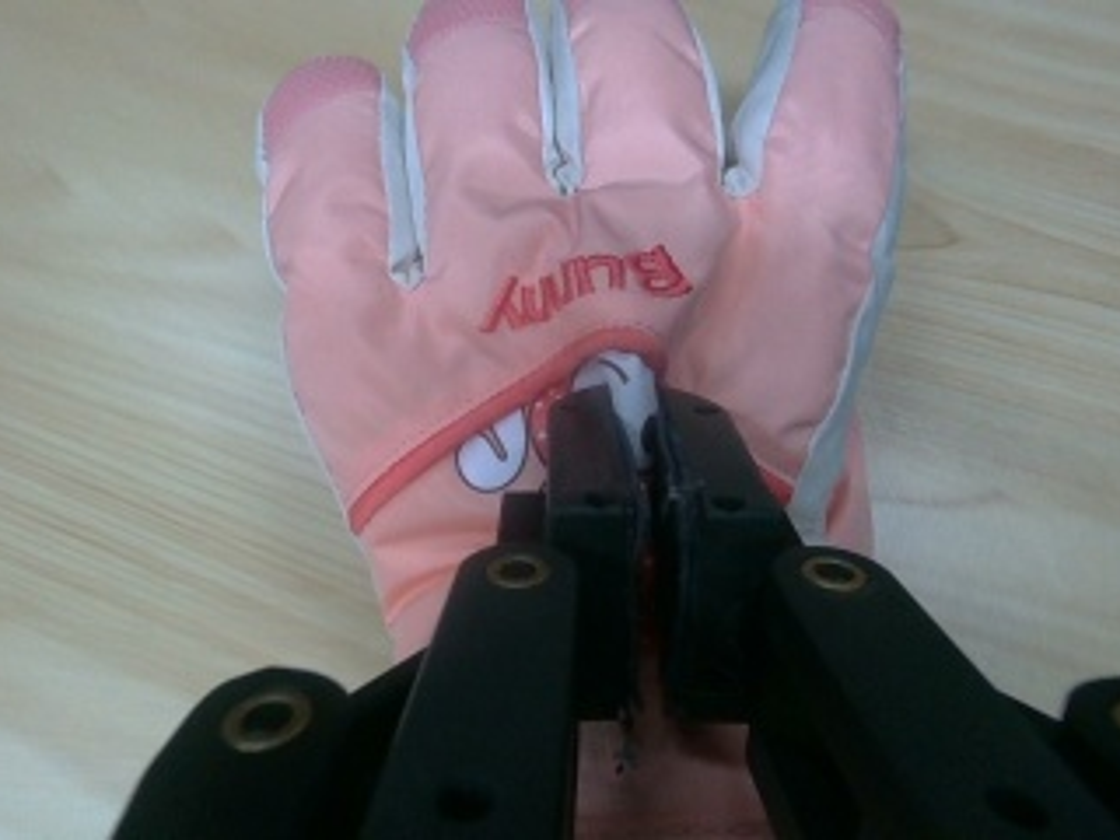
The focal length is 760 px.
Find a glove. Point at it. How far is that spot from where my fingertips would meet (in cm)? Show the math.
Where the fingertips would meet: pixel (615, 463), depth ≈ 11.2 cm
Glove: pixel (537, 239), depth ≈ 12.9 cm
Forward = object depth - fingertip depth = 12.9 - 11.2 = 1.7 cm
Right of the fingertips ≈ -1.2 cm
Down from the fingertips ≈ -3.7 cm
Total distance = √(forward² + right² + down²) = √(1.7² + (-1.2)² + (-3.7)²) = 4.2 cm
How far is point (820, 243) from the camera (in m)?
0.127
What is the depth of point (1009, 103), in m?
0.199
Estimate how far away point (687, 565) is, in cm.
7.8
